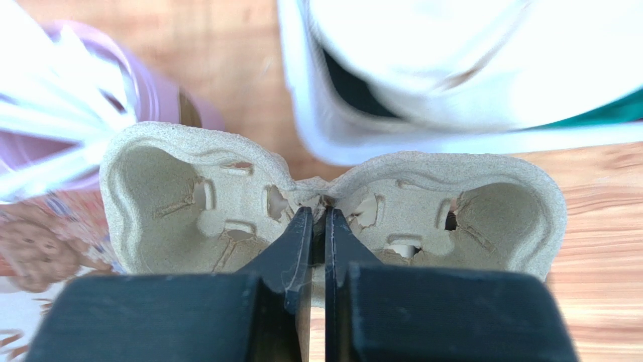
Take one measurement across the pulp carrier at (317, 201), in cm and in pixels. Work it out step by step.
Physical size ≈ 20.5 cm
Endpoints: (102, 197), (564, 206)
Apparent size = √((564 − 102)² + (206 − 197)²) = 462 px
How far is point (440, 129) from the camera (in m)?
0.262
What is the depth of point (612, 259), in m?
0.326
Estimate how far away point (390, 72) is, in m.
0.221
